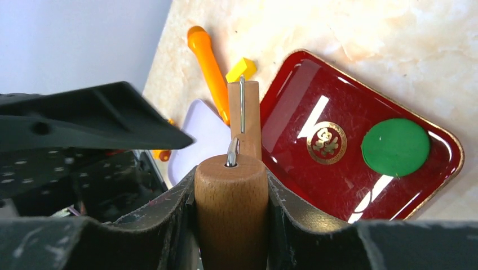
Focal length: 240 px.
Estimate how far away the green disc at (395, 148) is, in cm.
24.8
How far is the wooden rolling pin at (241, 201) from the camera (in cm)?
10.2
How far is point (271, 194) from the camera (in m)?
0.105
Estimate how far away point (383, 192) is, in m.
0.264
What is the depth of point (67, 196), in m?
0.192
